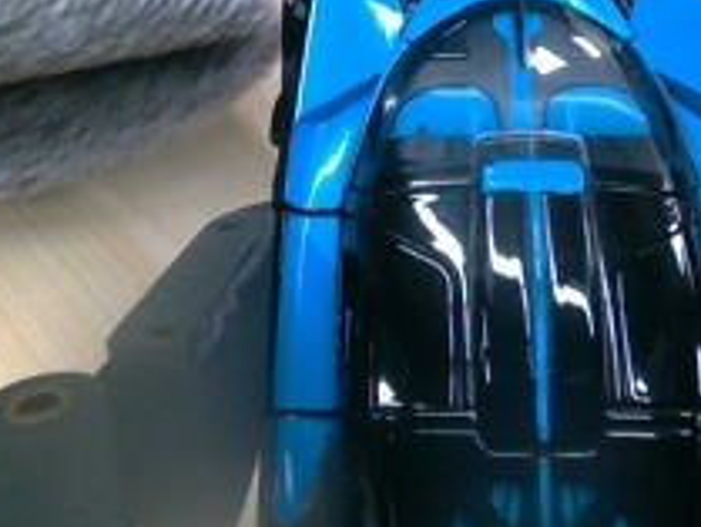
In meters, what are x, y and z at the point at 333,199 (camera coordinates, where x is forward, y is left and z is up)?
(0.083, 0.002, 0.007)

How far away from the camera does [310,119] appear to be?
8.5 cm

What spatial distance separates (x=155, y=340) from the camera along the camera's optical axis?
2.64 inches

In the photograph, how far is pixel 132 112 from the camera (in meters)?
0.154

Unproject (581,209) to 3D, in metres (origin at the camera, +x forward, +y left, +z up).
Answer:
(0.076, -0.025, 0.006)

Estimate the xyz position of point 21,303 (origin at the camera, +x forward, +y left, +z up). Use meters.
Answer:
(0.169, 0.070, -0.008)

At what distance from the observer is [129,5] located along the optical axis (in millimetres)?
129

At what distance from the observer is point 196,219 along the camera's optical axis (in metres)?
0.170

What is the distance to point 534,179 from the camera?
0.077m

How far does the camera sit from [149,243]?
0.170m

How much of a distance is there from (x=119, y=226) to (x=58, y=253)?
14 millimetres

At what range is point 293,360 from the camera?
8.2 centimetres

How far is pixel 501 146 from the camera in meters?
0.080

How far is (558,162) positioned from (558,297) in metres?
0.015

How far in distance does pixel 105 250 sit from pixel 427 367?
0.370 feet

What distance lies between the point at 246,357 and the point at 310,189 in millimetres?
20

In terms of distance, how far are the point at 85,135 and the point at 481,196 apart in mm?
106

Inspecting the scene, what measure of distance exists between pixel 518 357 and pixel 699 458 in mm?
22
